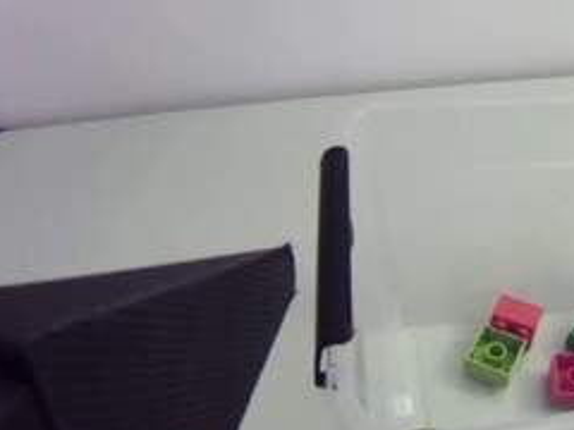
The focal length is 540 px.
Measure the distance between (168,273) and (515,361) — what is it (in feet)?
0.992

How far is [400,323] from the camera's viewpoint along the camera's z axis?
37.9cm

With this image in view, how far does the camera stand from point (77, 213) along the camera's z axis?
0.527 meters

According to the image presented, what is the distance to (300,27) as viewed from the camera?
0.560m

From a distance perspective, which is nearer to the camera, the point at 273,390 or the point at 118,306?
the point at 118,306

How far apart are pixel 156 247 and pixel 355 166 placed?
26.9 centimetres

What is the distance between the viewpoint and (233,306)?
90mm

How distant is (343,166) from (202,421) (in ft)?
0.574

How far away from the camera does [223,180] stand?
53.1 cm

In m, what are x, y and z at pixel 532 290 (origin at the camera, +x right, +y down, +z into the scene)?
(0.167, 0.057, 0.349)

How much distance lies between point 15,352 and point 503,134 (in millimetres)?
274

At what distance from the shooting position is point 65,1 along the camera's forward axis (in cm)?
53.8

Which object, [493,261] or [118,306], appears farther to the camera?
[493,261]

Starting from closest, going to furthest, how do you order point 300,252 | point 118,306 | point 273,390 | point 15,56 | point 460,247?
1. point 118,306
2. point 460,247
3. point 273,390
4. point 300,252
5. point 15,56

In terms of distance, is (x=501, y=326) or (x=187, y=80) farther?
(x=187, y=80)

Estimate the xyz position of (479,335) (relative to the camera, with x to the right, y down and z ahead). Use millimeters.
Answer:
(122, 83, 338)

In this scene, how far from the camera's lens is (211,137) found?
1.915 feet

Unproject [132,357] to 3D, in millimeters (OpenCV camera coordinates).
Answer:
(-21, 19, 67)

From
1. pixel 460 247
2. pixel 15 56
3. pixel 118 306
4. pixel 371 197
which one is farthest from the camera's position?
pixel 15 56

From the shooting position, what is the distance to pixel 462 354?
35.9cm

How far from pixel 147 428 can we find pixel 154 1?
21.54 inches

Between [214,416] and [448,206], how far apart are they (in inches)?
9.82

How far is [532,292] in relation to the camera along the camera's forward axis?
0.351 meters
